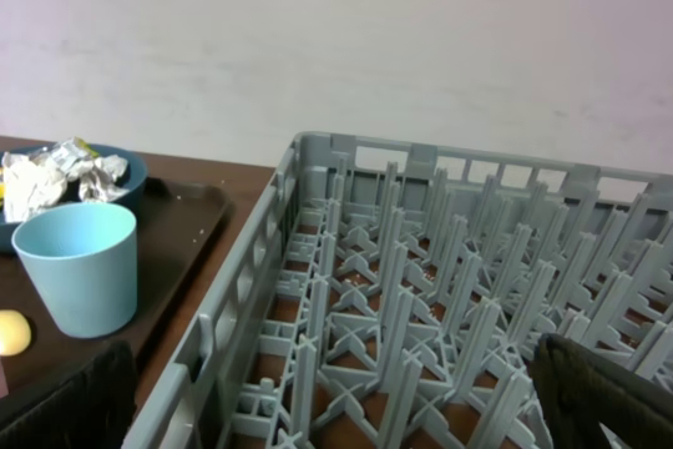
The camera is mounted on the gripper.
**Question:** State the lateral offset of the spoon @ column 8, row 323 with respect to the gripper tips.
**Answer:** Left by 23.8 cm

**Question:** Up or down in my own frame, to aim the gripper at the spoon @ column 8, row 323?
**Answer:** Down

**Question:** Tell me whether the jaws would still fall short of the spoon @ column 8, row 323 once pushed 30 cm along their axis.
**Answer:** No

